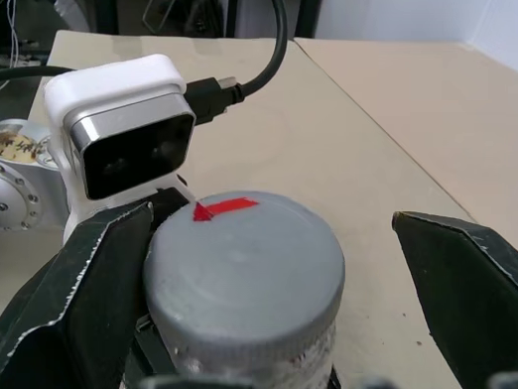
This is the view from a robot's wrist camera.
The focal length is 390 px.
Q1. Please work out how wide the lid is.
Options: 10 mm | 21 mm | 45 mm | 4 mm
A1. 45 mm

